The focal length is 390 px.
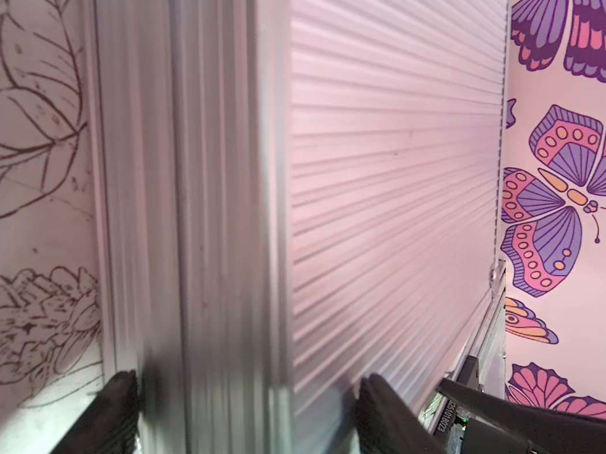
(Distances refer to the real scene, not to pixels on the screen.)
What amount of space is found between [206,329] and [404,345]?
0.240ft

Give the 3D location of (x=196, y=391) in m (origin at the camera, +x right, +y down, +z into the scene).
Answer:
(-0.023, 0.032, 0.082)

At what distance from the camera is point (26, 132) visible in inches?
3.22

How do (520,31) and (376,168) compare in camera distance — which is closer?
(376,168)

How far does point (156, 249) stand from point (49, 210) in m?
0.033

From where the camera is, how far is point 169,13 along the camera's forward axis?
0.067 meters

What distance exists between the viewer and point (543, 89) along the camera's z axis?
1.732 feet

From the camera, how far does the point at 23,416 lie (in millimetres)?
93

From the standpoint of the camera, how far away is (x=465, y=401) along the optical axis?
16.8cm

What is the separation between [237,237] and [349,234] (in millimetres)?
31

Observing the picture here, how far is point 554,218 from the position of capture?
58.0 centimetres

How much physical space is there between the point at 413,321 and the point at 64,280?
106 millimetres

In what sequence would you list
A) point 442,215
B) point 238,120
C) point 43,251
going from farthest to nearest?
point 442,215, point 43,251, point 238,120

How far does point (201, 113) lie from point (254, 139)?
13 mm

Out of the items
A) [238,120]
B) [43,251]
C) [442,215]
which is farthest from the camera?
[442,215]

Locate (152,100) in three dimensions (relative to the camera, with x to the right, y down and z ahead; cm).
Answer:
(-3.2, -2.5, 7.5)

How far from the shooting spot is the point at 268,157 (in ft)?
0.213

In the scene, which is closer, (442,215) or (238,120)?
(238,120)

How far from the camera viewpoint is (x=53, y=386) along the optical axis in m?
0.098

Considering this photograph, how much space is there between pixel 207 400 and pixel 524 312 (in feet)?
2.197

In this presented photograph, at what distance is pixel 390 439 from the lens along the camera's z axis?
0.087 metres

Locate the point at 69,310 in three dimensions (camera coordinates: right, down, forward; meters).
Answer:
(-0.062, 0.021, 0.098)
